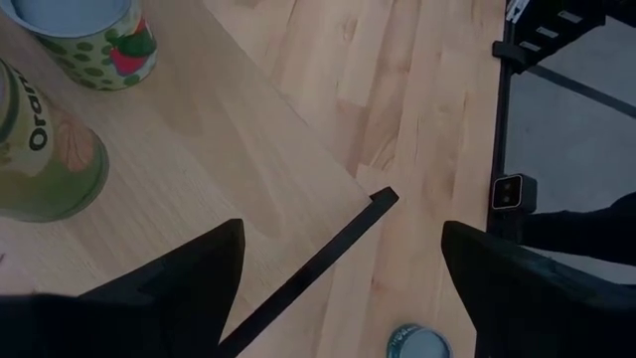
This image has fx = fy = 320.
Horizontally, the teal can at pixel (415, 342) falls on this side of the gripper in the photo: right
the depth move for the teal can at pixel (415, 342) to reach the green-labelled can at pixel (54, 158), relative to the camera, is closer
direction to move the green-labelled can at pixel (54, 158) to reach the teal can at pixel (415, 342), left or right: right
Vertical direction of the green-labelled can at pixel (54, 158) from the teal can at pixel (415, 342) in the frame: up
